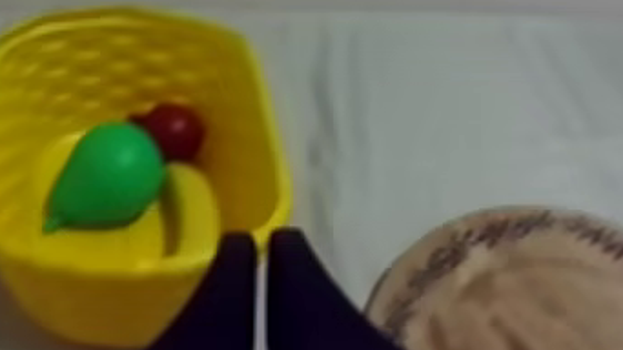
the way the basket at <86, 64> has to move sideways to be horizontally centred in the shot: right.
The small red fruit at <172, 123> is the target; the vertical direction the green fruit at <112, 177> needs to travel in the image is up.
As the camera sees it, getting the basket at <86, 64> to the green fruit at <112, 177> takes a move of 2.8 cm right, 8.2 cm down and 4.2 cm back.
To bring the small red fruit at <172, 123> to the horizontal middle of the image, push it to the right.
